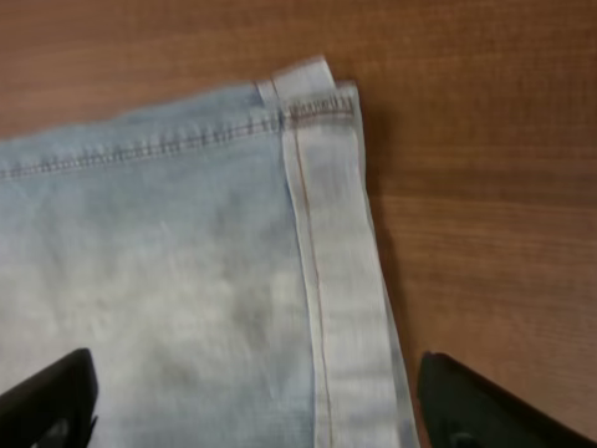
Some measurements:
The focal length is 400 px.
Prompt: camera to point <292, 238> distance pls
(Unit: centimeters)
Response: 20.0 centimeters

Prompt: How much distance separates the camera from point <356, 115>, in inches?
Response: 7.9 inches

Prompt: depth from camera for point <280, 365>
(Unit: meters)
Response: 0.193 meters

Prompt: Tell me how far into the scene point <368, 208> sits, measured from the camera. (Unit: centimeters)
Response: 19.4 centimeters

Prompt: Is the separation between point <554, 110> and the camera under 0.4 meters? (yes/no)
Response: yes

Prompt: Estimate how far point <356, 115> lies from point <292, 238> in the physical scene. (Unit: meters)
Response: 0.068 meters

